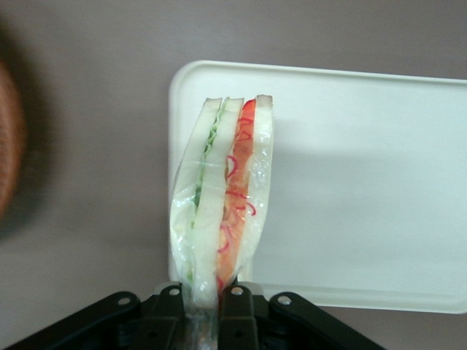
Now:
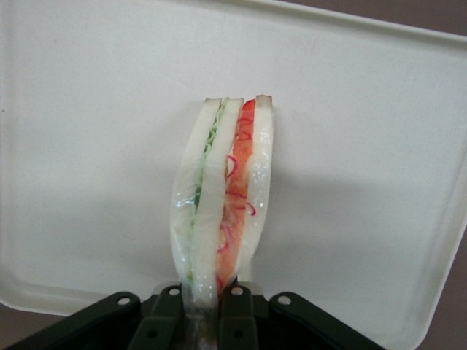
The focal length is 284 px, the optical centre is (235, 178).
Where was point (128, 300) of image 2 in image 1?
on the gripper
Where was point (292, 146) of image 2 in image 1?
[392, 169]
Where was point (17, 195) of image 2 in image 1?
hidden
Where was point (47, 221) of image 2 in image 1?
hidden
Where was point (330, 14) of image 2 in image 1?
[421, 76]
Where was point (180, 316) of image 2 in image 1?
on the gripper
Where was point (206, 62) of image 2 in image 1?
[331, 117]
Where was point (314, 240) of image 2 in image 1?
[407, 233]
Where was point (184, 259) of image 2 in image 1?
moved
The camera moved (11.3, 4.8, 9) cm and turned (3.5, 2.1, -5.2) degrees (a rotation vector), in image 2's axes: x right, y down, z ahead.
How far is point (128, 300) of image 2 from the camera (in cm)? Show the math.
Match in image 1: it moves with the camera, so can't triangulate
Estimated depth ≈ 11.0 cm
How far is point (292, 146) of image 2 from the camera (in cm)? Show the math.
Match in image 1: (392, 169)
Lens distortion: small
Without the rotation = (392, 169) rotated by (-3.5, -2.1, 5.2) degrees = (378, 200)
Shift in x = 378 - 292 = 86 px
Pixels from centre = 378 - 235 = 143 px
Depth = (focal length * move right - pixels from centre * move ahead) / shift = (284 * 11.3 - 143 * 9) / 86 = (3209.2 - 1287) / 86 = 1922.2 / 86 = 22.4 cm
